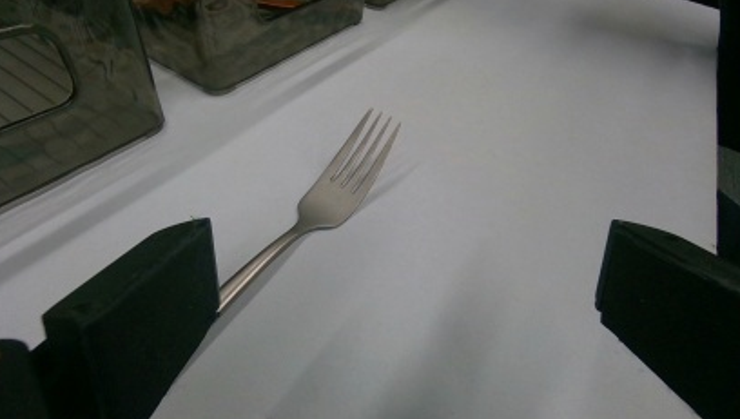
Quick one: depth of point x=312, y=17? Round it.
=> 26 cm.
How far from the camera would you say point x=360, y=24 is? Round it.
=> 31 cm.
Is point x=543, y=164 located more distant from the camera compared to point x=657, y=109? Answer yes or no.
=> No.
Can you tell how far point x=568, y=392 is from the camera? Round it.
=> 14 cm.
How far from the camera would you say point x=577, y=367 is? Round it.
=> 15 cm.
